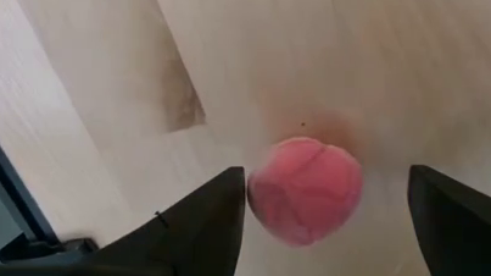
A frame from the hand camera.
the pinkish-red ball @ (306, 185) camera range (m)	0.101
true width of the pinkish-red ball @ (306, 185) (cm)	2.6
